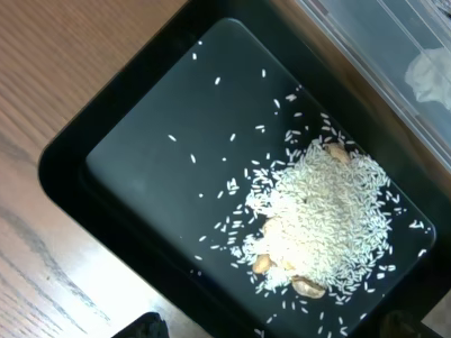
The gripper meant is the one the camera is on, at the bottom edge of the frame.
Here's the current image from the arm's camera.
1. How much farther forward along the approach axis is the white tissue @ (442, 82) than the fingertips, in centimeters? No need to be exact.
About 18 centimeters
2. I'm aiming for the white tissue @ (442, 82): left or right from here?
Right
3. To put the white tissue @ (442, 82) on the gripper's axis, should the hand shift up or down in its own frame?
Up
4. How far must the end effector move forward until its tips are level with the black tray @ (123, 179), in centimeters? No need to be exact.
About 18 centimeters
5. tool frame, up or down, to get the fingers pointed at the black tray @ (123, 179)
Down
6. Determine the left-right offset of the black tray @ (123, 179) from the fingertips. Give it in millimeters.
Left: 110 millimeters
